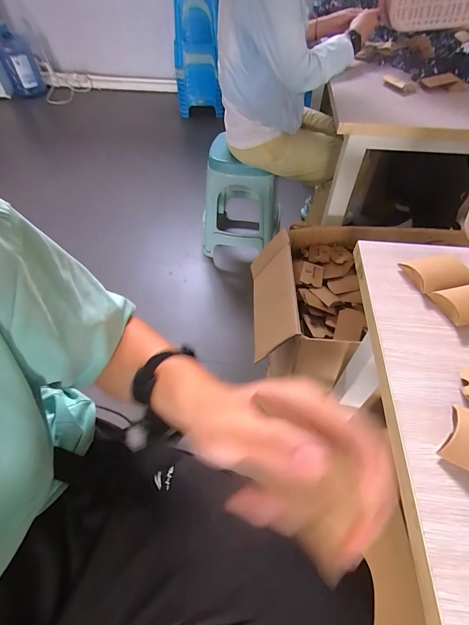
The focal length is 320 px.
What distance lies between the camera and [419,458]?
0.923ft

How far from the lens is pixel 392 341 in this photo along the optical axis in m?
0.354

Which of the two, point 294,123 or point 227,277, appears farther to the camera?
point 227,277

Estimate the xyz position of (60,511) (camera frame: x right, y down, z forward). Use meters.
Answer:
(-0.193, 0.220, 0.356)

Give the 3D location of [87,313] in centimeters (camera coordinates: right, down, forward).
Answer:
(-13.8, 0.0, 29.6)

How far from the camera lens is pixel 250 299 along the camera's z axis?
1.448 m

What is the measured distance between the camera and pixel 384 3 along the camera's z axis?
0.883 m

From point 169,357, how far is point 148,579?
0.796 ft

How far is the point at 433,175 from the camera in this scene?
1375mm

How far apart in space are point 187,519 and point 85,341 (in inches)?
9.22

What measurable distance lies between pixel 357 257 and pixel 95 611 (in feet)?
1.671

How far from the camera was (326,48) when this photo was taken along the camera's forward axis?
2.874ft

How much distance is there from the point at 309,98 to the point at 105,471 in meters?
1.490

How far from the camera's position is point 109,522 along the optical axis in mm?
360

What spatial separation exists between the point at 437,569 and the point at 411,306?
254mm

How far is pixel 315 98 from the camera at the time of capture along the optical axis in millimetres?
1295

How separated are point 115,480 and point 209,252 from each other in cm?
123.9

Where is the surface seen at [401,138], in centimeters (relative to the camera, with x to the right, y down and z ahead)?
(39.4, -41.4, 73.6)

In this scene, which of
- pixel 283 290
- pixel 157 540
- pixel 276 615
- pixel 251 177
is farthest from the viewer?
pixel 251 177

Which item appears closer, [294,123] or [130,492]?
[130,492]

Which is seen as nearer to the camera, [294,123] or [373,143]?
[373,143]

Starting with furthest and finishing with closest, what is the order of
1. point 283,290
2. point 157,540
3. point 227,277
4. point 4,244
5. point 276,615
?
point 227,277 > point 283,290 > point 157,540 > point 276,615 > point 4,244

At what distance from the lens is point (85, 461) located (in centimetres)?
38.8
